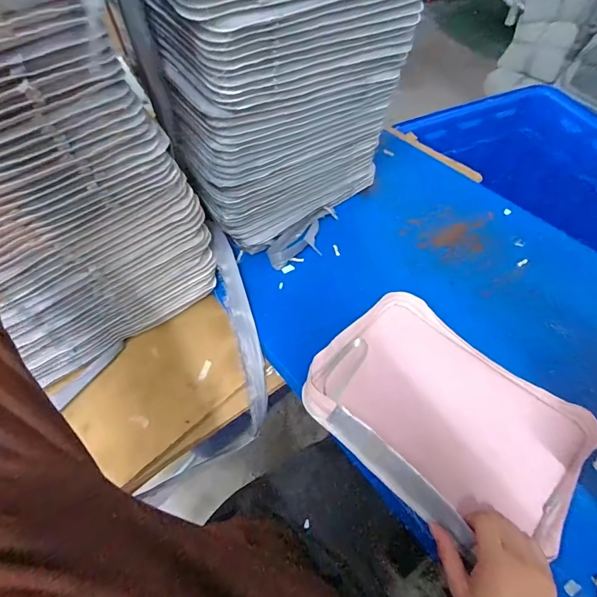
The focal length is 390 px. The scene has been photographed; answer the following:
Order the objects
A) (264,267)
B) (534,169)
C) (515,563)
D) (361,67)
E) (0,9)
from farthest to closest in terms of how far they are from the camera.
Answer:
(534,169) → (264,267) → (361,67) → (515,563) → (0,9)

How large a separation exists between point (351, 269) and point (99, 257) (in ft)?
1.28

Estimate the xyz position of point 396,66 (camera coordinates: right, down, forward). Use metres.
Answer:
(0.144, -0.339, 0.556)

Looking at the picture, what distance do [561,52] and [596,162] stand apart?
0.92m

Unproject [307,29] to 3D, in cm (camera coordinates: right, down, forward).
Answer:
(1.0, -29.9, 42.5)

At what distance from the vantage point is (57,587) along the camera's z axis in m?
0.17

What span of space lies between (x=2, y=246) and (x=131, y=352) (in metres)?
0.25

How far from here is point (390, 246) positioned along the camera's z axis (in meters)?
0.70

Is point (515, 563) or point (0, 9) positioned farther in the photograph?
point (515, 563)

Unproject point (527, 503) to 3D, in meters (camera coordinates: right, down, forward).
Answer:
(0.264, 0.236, 0.451)

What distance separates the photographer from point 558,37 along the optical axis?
1673 mm

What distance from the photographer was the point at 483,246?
0.69 meters

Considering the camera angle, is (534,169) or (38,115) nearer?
(38,115)

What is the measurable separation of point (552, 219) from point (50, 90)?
1.40 metres

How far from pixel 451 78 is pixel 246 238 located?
2.19 meters

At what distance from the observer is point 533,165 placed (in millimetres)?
1234

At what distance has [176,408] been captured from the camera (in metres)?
0.57

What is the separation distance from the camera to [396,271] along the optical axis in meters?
0.67

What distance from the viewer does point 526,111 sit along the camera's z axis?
3.971 feet

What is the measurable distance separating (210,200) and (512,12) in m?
2.08

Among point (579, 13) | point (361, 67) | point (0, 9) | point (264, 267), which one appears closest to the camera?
point (0, 9)

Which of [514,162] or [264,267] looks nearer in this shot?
[264,267]

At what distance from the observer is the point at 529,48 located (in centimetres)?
180.7
